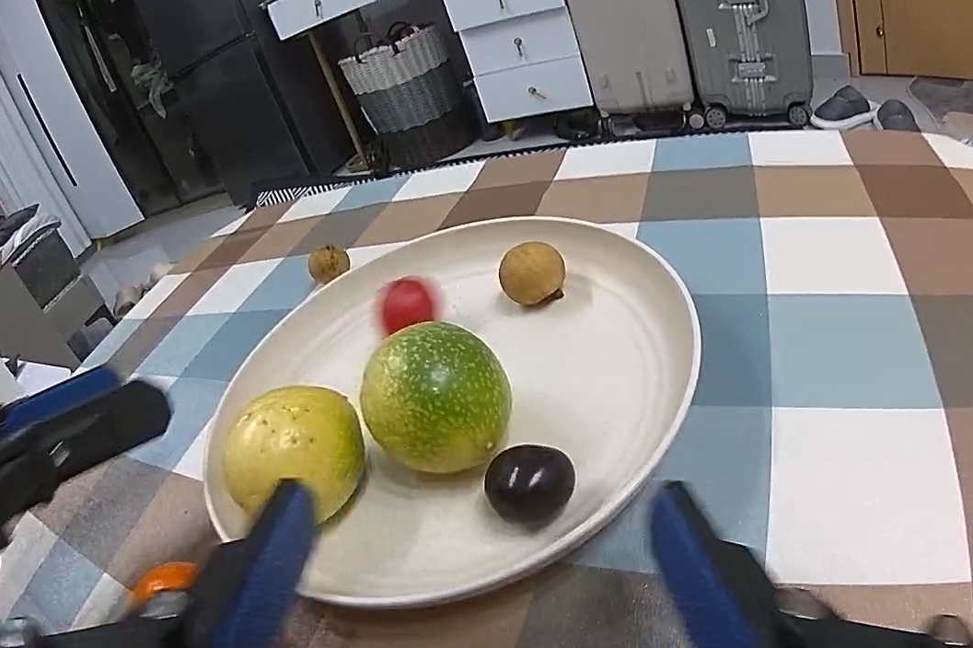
- Tell me how wide the dark purple fruit at (529, 480) is.
A: 1 inch
B: 2 inches
- A
- As seen in the photo, which lies farther from the camera: the dark purple fruit at (529, 480) or the plate at (606, 364)?
A: the plate
B: the dark purple fruit
- A
